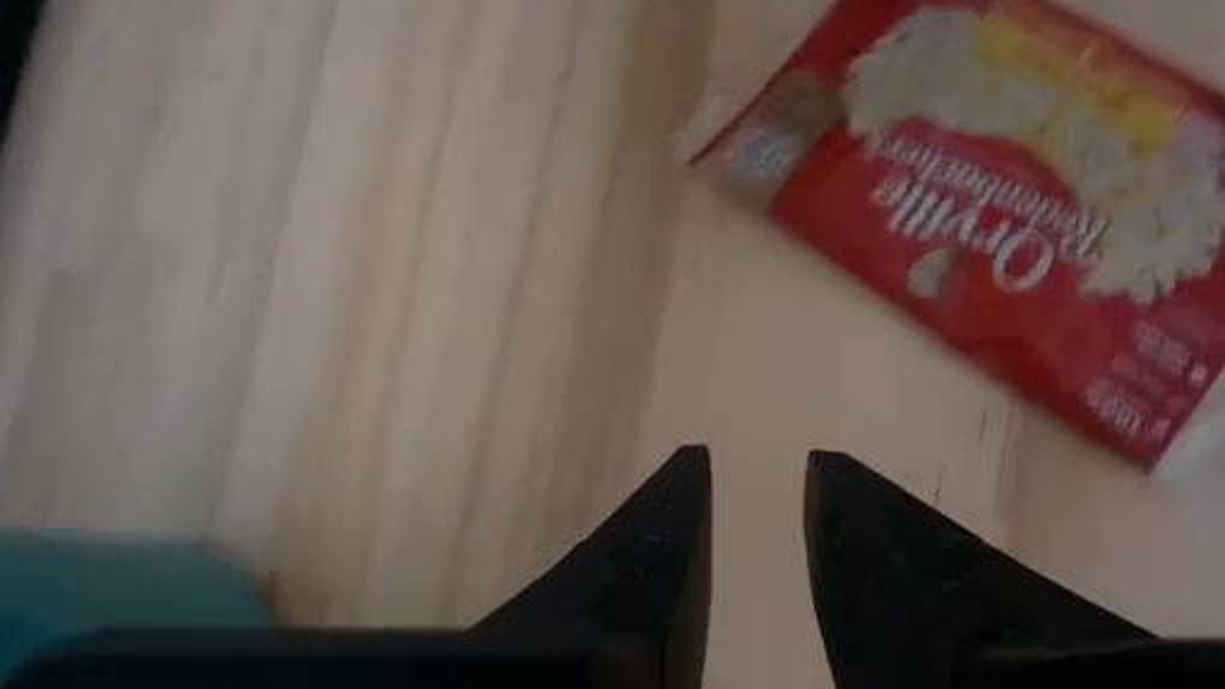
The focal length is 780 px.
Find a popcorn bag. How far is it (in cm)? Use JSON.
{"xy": [1101, 224], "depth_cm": 22.6}
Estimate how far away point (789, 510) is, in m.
0.232
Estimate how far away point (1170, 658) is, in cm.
3.8
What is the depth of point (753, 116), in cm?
25.2
